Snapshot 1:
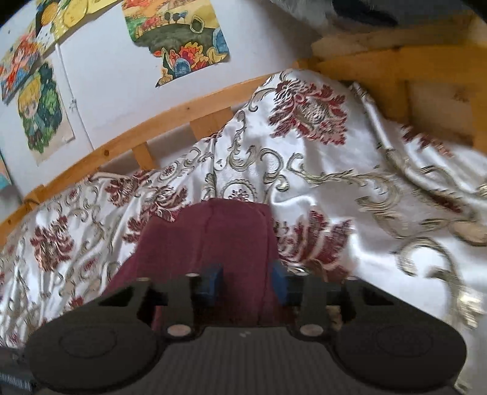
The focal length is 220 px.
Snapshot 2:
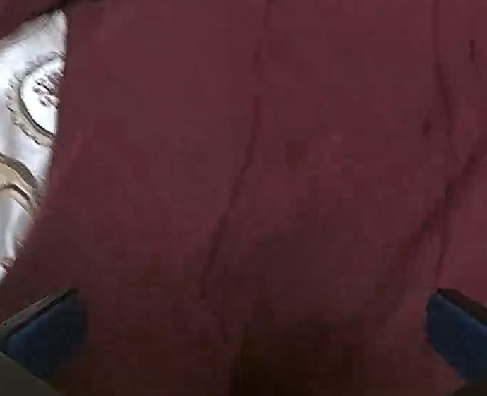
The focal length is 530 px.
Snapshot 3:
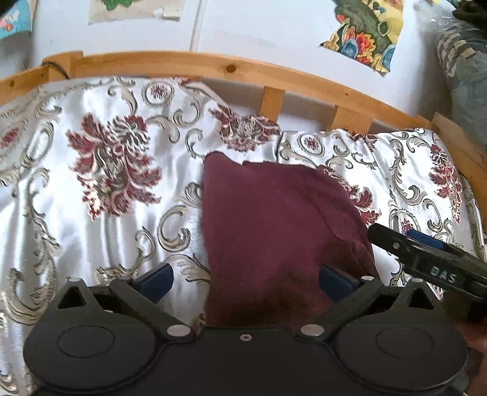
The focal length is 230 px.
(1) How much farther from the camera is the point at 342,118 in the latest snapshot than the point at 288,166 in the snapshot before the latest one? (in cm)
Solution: 27.2cm.
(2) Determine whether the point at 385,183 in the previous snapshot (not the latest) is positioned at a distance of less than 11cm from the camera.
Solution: No.
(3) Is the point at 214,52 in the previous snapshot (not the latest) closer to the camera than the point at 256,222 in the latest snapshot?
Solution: No.
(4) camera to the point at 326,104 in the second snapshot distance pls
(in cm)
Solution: 26.2cm.
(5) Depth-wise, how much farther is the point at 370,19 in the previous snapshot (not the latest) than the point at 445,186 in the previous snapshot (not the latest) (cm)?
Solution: 7.3cm.
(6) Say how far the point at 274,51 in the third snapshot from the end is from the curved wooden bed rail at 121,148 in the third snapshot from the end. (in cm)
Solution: 52.6cm.
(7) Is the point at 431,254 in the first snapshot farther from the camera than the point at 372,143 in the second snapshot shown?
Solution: No.
